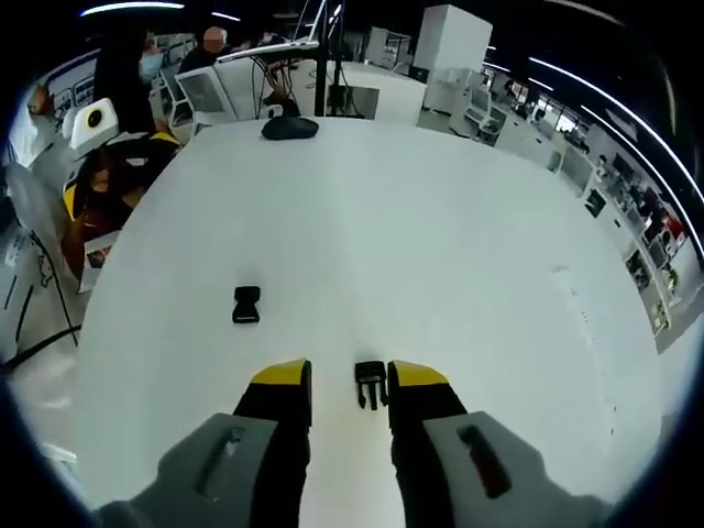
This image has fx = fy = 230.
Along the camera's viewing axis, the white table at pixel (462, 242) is 24 centimeters out.
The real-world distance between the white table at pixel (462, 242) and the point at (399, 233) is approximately 8 centimeters.
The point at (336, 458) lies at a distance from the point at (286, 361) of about 7 centimeters.
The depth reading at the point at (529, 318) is 18 centimeters.
